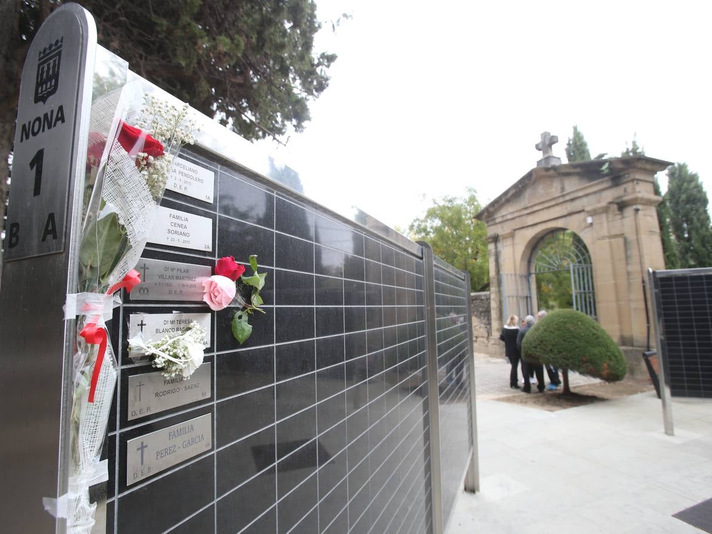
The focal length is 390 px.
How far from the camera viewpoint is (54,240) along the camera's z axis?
644 mm

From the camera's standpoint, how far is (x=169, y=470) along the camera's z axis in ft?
2.63

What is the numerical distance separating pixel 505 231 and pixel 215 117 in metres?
10.3

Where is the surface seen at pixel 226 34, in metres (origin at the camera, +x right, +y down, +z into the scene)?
(-1.45, -2.60, 4.37)

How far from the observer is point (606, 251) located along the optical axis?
31.9 feet

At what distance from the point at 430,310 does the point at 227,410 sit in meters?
1.95

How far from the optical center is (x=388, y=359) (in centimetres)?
200

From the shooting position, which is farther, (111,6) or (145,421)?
(111,6)

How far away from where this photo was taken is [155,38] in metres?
3.89

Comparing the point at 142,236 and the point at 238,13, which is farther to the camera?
the point at 238,13

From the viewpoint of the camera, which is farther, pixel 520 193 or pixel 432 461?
pixel 520 193

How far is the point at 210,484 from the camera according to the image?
0.89m

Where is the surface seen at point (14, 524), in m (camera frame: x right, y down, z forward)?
(-0.56, 0.43, 0.64)

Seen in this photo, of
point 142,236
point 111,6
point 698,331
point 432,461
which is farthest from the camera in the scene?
point 698,331

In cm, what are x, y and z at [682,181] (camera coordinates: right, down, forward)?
(1456, -380, 1773)

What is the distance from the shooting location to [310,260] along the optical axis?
4.50ft

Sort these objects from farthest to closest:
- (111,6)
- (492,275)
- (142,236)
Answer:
(492,275) > (111,6) > (142,236)

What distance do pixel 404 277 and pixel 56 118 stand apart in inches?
75.9

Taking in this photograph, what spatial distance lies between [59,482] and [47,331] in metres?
0.23

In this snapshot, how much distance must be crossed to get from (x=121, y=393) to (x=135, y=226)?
0.31 metres

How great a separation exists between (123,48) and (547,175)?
10933mm

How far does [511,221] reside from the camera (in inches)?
496

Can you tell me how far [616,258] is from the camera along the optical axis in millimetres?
9513
